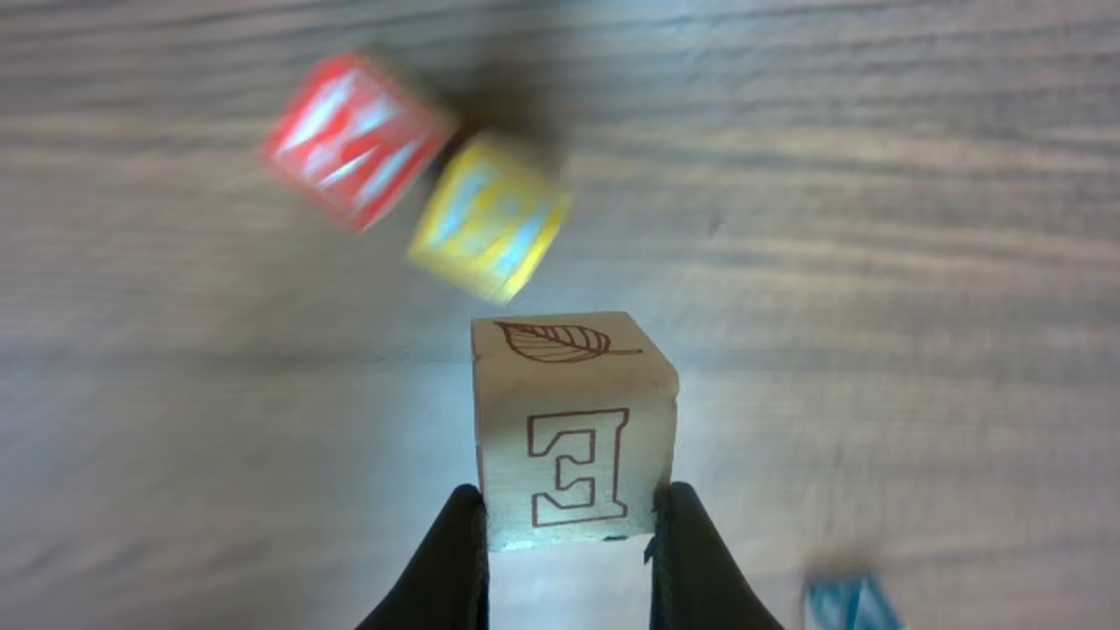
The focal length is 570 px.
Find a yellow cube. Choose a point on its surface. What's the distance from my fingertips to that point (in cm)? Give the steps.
Where the fingertips would meet: at (556, 517), depth ≈ 9.5 cm
Yellow cube: at (496, 216), depth ≈ 13.9 cm
Ahead = object depth − fingertip depth = 13.9 − 9.5 = 4.4 cm
Right of the fingertips ≈ -1.5 cm
Down from the fingertips ≈ -5.8 cm
Total distance = √(ahead² + right² + down²) = √(4.4² + (-1.5)² + (-5.8)²) = 7.4 cm
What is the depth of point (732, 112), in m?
0.159
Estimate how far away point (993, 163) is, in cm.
16.6
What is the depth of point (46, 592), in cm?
23.5
